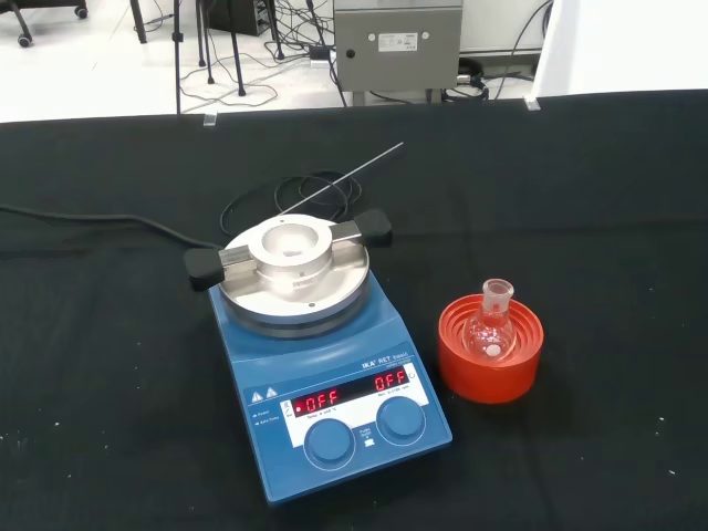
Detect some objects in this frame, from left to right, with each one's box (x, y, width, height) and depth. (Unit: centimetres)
- black cable: [0, 204, 222, 45]; 84.3 cm
- blue hotplate stirrer: [186, 211, 265, 292]; 57.2 cm
- black cable: [219, 169, 144, 68]; 88.2 cm
- grey metal box: [334, 0, 128, 91]; 232.8 cm
- red flask stand: [438, 294, 106, 110]; 60.1 cm

